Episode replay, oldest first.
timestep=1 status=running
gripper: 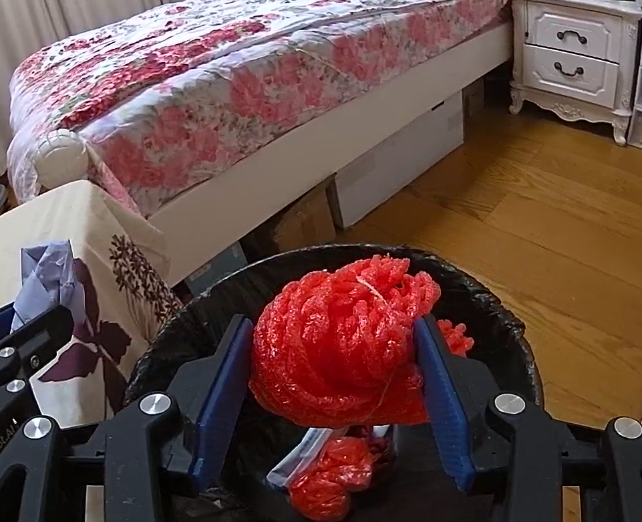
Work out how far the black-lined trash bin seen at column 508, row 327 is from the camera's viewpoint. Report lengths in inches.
9.6 inches
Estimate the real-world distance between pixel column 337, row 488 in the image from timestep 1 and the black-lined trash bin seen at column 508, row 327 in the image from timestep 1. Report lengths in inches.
6.5 inches
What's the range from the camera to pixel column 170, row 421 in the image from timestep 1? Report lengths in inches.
3.0 inches
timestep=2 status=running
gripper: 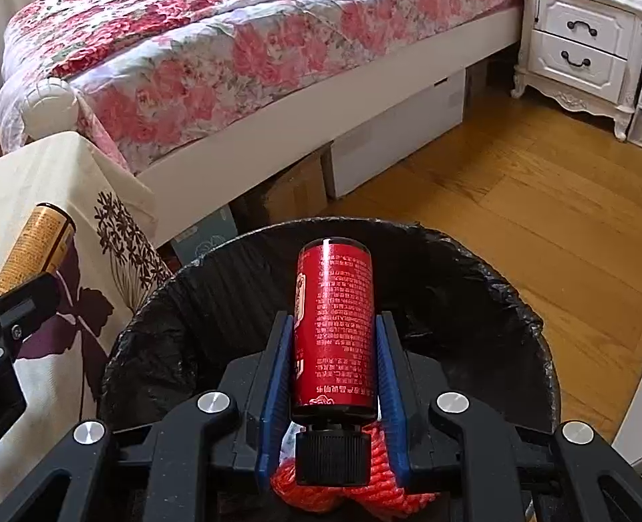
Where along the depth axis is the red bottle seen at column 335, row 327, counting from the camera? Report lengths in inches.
4.3 inches
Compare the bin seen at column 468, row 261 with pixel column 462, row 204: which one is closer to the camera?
the bin seen at column 468, row 261
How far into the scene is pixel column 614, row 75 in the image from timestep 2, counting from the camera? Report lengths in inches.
44.4 inches
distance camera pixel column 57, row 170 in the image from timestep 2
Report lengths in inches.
11.4 inches
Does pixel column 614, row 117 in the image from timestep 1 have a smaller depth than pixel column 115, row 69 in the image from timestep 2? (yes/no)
no
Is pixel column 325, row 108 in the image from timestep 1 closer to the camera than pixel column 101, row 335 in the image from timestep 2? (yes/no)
no
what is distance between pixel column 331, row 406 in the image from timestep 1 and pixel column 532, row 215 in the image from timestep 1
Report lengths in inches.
47.3 inches
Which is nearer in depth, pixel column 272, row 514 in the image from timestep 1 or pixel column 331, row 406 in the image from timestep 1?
pixel column 331, row 406 in the image from timestep 1
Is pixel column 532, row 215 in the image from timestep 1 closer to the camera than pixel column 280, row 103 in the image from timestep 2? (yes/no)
no
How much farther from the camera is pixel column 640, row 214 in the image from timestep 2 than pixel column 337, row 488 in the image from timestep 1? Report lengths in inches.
29.0 inches
